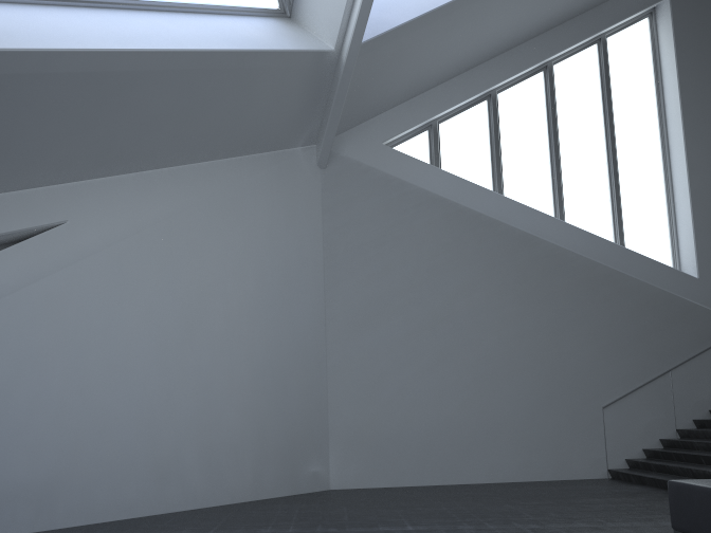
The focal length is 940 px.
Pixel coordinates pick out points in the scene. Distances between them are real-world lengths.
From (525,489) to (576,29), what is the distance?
916cm

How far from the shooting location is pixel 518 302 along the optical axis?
690 inches

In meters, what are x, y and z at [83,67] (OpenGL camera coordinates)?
(-3.10, 2.27, -10.44)

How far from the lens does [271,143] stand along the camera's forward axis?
15.3 meters

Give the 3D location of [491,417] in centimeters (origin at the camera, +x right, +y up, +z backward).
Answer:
(240, -268, -1697)

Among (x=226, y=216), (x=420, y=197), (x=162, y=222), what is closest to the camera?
(x=162, y=222)

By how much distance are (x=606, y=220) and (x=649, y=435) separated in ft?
13.9

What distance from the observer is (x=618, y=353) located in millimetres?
17978

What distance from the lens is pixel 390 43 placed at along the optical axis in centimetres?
1585

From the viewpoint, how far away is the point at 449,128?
18.3 meters

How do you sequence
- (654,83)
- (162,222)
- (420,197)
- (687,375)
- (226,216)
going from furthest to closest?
1. (654,83)
2. (687,375)
3. (420,197)
4. (226,216)
5. (162,222)

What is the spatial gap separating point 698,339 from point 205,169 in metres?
10.4

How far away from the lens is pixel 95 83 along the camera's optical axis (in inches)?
425

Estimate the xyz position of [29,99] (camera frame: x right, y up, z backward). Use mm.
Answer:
(-3595, 1837, -10081)

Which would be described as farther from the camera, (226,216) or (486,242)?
(486,242)

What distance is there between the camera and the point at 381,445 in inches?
640

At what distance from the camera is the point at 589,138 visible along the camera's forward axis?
63.3 ft

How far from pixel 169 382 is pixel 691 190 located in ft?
38.2

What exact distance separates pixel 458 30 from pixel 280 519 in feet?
31.1

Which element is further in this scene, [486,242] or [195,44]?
[486,242]

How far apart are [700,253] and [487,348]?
5.03 meters

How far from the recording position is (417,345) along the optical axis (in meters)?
16.8

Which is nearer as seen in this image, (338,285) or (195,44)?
(195,44)
